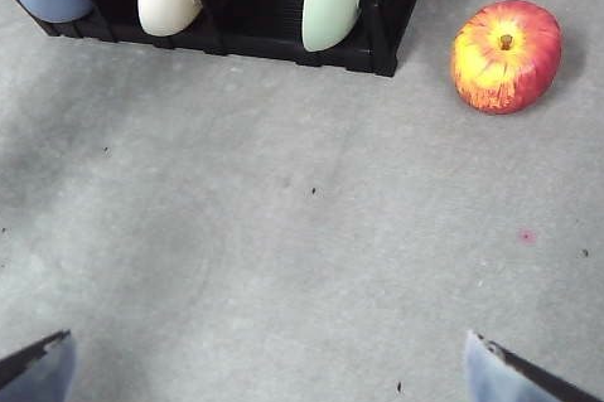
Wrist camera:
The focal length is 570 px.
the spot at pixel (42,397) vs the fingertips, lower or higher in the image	Lower.
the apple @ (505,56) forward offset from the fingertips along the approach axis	27.7 cm.
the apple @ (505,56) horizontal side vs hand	Right.
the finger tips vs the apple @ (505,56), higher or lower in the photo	Lower.
